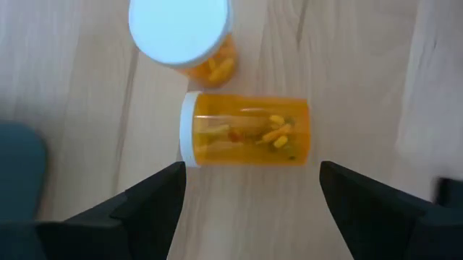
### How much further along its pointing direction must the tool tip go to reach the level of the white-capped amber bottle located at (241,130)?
roughly 0.019 meters

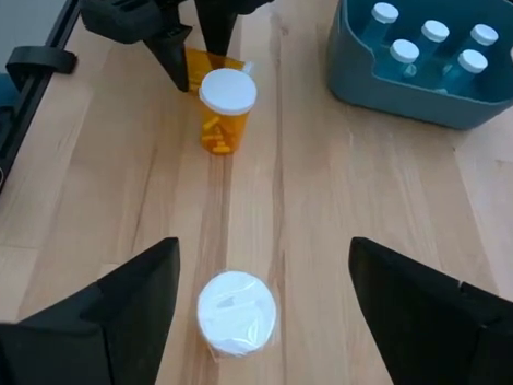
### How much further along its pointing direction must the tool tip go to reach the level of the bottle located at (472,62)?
roughly 0.271 meters

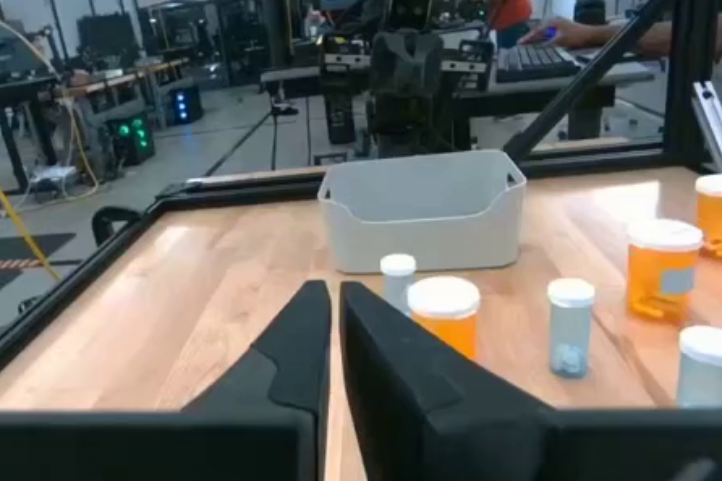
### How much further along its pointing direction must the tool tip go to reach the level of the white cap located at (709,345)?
roughly 0.127 meters

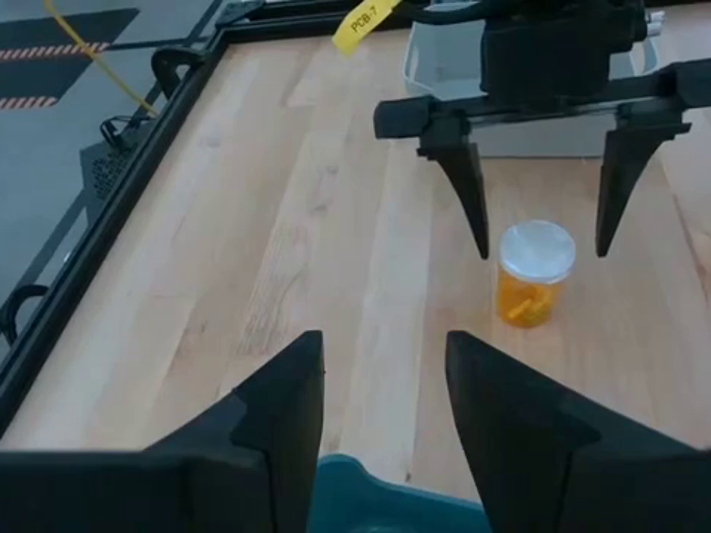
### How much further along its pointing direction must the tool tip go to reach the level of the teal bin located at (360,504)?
roughly 0.097 meters

